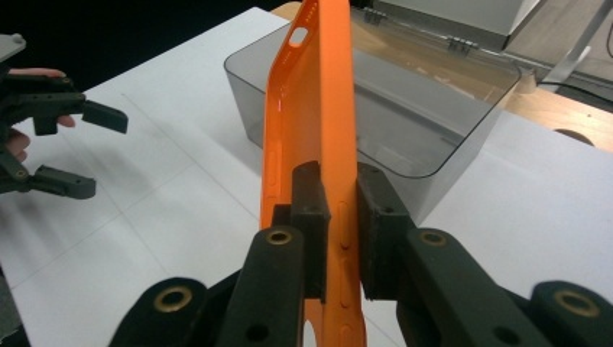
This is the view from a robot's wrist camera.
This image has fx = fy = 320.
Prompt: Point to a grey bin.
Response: [405, 109]

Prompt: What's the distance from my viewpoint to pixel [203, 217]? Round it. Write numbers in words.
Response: thirty-two centimetres

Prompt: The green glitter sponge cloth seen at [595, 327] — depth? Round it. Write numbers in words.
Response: can't see any green glitter sponge cloth

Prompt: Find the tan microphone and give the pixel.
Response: tan microphone not visible

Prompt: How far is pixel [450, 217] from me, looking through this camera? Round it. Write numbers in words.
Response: thirty centimetres

